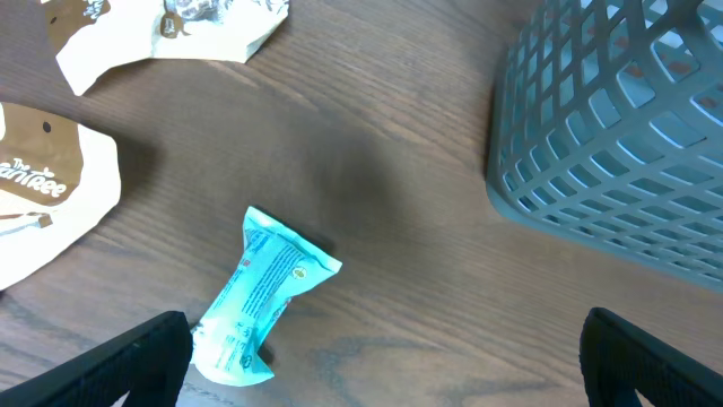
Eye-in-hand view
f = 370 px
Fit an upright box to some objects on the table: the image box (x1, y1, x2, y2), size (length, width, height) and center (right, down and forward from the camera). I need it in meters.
light blue packet: [191, 207, 341, 387], [0.112, 0.080, 0.046], [-0.077, 0.067, 0.263] m

